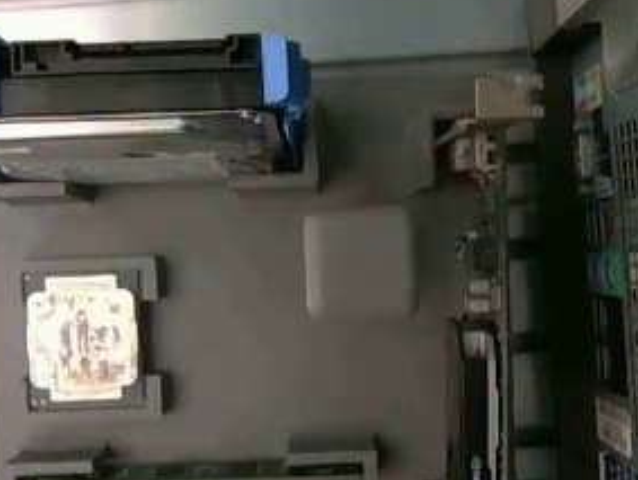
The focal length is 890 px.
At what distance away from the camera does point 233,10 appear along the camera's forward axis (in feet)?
1.24

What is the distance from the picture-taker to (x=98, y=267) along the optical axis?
1.156ft

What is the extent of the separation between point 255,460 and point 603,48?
0.684 feet

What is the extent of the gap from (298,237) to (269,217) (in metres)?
0.01

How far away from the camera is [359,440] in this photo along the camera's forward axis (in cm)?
35.9

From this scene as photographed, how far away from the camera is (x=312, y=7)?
1.234 ft

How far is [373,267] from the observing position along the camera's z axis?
228mm

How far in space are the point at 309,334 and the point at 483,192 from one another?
97 millimetres

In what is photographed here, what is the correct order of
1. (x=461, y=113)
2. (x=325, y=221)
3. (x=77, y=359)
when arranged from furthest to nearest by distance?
(x=77, y=359)
(x=461, y=113)
(x=325, y=221)

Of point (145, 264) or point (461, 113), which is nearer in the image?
point (461, 113)

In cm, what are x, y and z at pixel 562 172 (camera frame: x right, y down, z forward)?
(9.9, -2.7, 35.9)

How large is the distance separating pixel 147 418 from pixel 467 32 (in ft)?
0.68

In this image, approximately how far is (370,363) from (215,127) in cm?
16.4

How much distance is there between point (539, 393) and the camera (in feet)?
1.22

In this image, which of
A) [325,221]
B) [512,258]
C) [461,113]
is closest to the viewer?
[325,221]

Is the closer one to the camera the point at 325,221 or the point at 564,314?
the point at 325,221

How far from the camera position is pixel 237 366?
0.36m

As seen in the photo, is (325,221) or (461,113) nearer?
(325,221)

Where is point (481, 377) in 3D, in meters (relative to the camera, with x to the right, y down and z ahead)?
(0.053, 0.045, 0.291)

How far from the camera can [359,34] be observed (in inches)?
14.77

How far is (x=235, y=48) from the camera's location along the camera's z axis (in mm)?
219

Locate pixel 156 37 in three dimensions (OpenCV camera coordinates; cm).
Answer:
(-6.8, -8.5, 37.6)

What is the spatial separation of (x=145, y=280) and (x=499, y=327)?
14.3cm
